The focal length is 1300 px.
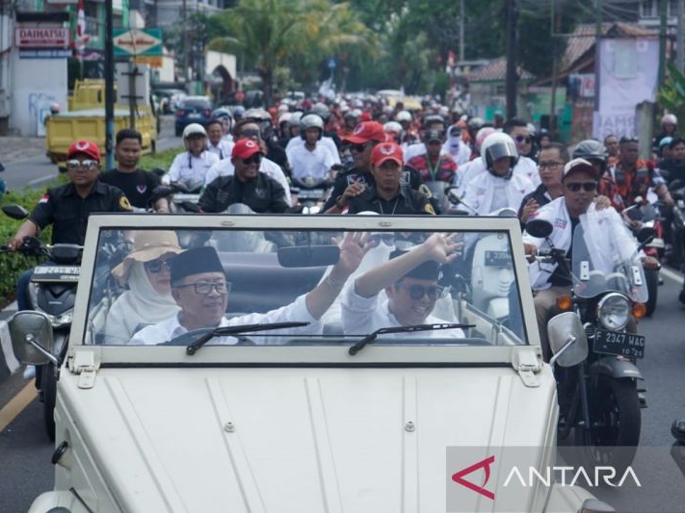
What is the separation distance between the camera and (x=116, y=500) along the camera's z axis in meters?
3.68

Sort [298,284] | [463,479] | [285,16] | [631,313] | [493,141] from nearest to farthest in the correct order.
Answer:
1. [463,479]
2. [298,284]
3. [631,313]
4. [493,141]
5. [285,16]

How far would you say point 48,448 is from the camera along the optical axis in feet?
24.2

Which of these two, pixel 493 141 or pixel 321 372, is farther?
pixel 493 141

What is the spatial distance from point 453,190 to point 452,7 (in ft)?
212

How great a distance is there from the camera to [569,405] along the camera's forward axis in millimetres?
6834

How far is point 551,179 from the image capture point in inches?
372

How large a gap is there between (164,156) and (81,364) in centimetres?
2265

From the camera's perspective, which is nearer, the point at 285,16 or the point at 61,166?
the point at 61,166

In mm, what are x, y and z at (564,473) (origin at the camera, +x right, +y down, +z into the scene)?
(922, 902, 5413)

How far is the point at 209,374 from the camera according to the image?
14.1ft

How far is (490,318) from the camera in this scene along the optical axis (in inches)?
182

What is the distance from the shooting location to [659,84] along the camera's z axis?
102 ft

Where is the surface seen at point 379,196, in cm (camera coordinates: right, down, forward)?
(24, -38, 835)

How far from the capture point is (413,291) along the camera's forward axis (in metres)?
4.64

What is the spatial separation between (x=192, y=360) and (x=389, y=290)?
0.76 meters

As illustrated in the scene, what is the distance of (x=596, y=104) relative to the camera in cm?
3310

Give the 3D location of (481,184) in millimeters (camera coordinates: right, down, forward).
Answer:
(1225, -638, 11475)

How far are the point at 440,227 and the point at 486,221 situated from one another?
17 cm

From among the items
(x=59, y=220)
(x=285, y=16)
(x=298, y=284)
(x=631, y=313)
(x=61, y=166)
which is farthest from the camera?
(x=285, y=16)

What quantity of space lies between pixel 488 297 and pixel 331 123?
25258 millimetres

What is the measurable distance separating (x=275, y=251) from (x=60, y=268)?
2.99 metres

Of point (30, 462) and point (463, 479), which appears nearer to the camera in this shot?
point (463, 479)
